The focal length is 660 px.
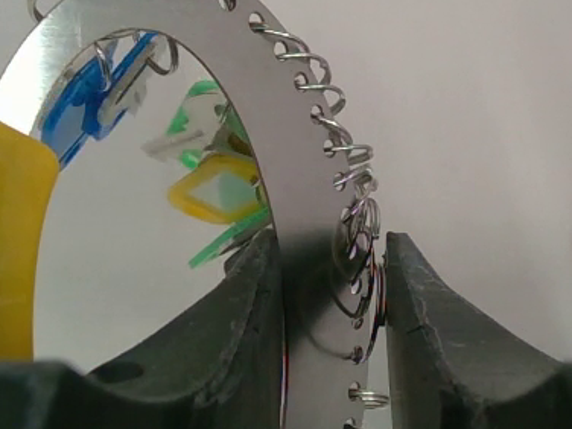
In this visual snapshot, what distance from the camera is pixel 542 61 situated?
468 mm

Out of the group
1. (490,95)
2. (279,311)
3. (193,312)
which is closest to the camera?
(193,312)

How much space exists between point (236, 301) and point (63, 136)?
0.279ft

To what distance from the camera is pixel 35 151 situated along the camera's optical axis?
0.501 ft

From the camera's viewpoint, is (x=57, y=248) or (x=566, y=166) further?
(x=566, y=166)

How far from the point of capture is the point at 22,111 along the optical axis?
0.158m

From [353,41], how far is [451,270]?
158 mm

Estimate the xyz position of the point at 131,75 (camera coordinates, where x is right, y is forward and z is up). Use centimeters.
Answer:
(-3.8, 16.4, 3.4)

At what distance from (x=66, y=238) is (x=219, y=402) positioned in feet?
0.904

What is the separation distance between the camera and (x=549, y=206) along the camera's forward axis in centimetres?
42.5

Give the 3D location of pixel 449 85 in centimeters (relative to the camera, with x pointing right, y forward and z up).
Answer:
(11.1, 43.1, 8.7)

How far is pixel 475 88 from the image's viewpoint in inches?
17.21

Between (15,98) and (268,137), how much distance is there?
63 millimetres

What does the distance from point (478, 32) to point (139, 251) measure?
28.6cm

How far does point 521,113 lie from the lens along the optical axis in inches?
17.50

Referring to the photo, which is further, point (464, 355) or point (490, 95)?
point (490, 95)

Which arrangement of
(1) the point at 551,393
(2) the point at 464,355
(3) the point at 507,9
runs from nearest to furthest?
1. (1) the point at 551,393
2. (2) the point at 464,355
3. (3) the point at 507,9

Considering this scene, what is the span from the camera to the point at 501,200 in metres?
0.414

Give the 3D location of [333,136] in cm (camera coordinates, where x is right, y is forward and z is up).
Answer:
(1.1, 14.5, 1.8)

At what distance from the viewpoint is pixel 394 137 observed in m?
0.403

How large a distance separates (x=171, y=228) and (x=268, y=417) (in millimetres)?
245

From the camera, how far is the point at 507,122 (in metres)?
0.437
